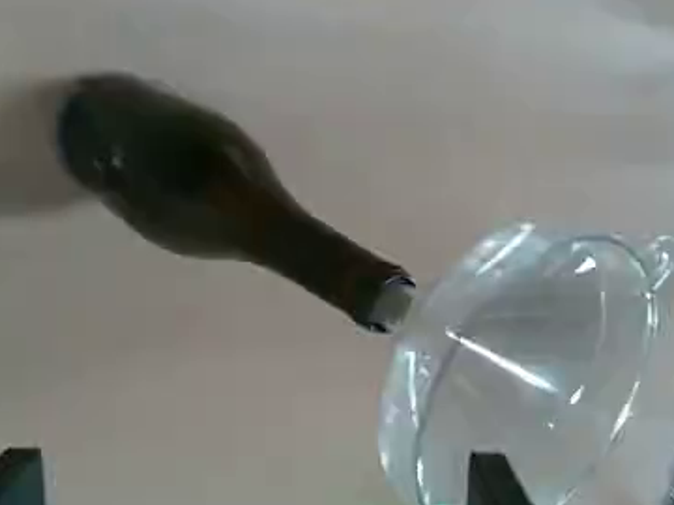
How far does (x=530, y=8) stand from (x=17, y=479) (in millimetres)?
704

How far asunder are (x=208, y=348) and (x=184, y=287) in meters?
0.069

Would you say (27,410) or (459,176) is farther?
(459,176)

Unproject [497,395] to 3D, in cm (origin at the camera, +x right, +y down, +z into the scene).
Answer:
(6.1, 5.5, 28.3)

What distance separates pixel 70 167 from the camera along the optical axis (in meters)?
0.475

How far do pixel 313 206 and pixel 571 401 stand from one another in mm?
377

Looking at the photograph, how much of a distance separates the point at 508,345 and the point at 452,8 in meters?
0.459

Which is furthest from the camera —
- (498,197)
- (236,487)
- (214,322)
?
(498,197)

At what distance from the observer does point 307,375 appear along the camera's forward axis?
0.715 metres

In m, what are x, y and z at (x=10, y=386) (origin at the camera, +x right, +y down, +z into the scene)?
(-0.239, 0.098, 0.522)

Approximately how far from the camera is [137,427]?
1.995 feet

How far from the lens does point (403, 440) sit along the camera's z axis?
9.95 inches

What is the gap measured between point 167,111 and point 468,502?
315 mm

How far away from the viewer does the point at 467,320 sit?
0.255 meters

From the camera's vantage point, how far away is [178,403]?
62.6cm

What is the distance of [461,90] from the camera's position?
701 millimetres

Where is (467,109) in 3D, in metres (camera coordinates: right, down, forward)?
(0.127, -0.141, 0.717)

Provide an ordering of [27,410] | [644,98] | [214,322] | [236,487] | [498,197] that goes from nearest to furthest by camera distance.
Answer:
1. [27,410]
2. [214,322]
3. [236,487]
4. [498,197]
5. [644,98]

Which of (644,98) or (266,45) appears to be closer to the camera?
(266,45)

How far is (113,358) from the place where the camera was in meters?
0.568

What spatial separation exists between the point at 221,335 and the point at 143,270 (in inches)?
4.15

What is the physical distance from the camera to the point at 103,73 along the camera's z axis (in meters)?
0.480

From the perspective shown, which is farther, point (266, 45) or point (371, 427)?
point (371, 427)
